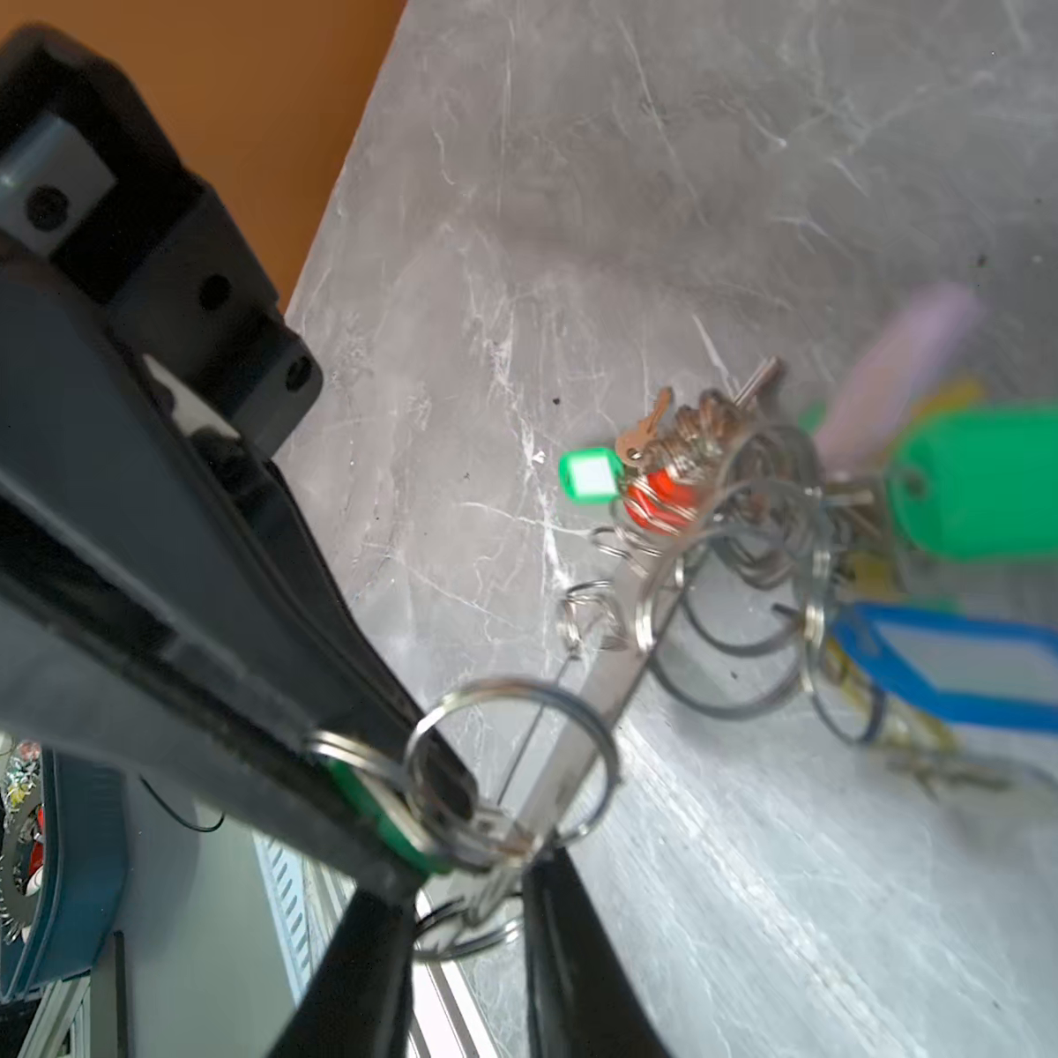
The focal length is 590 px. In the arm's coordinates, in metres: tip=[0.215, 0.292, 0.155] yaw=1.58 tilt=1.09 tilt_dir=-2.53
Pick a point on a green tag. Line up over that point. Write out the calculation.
Green tag: at (398, 843)
Going straight down, the gripper lands at: (794, 795)
Error right in the picture ≈ 0.014 m (measured in the arm's xy plane; from this camera angle, the point appears left of the landing spot)
Error up in the picture ≈ 0.005 m (measured in the arm's xy plane; from this camera angle, the point appears below the landing spot)
Picture right, in the arm's axes = (cos(yaw), sin(yaw)) = (cos(1.58), sin(1.58)) = (-0.009, 1.000)
Picture up, in the arm's axes = (-sin(yaw), cos(yaw)) = (-1.000, -0.009)
Move = error right × picture right + error up × picture up = 0.014 × (-0.009, 1.000) + 0.005 × (-1.000, -0.009) = (-0.005, 0.014) m
Target = tip + move = (0.215, 0.292) + (-0.005, 0.014) = (0.210, 0.306) m
Length of the move = √((-0.005)² + 0.014²) = 0.015 m
Already lined up (within 0.02 m)? 0.015 < 0.02, so yes
